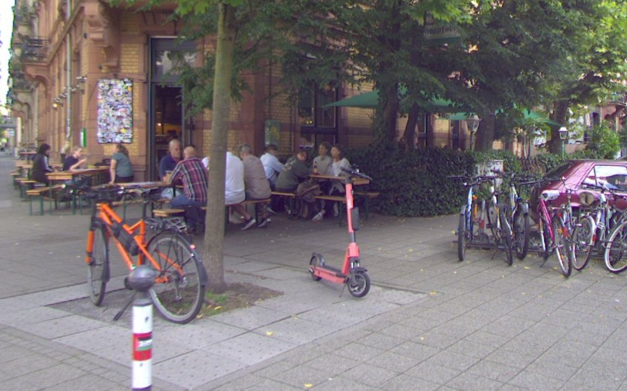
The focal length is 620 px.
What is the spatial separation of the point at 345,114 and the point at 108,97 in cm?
592

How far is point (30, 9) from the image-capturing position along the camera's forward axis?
34514mm

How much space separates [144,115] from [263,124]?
8.76ft

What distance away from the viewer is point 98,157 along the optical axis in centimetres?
1457

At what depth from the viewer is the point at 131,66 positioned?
1431cm

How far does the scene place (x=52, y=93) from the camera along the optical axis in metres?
24.6

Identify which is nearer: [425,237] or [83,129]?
[425,237]

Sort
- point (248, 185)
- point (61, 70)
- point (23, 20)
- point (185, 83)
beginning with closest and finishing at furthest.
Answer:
point (248, 185) → point (185, 83) → point (61, 70) → point (23, 20)

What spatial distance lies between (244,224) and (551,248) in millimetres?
4870

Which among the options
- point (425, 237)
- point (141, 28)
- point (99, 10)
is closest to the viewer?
point (425, 237)

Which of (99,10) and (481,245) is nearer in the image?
(481,245)

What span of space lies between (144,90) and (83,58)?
2107mm

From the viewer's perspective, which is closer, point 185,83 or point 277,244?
point 277,244

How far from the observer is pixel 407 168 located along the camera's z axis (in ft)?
39.9

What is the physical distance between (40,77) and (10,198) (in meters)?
12.8

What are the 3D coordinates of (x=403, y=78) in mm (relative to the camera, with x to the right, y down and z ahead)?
(1453, -1805, 9726)

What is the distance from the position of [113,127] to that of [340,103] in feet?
17.3

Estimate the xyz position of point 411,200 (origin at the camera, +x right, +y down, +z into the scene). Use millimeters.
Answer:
(1941, 95, 12073)

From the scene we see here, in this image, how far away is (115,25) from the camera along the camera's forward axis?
14.0 m

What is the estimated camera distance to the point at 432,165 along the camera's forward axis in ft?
41.0

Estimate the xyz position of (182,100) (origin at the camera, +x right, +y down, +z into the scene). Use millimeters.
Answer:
(-2530, -1803, 12312)

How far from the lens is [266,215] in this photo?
10366mm

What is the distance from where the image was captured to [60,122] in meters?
21.1
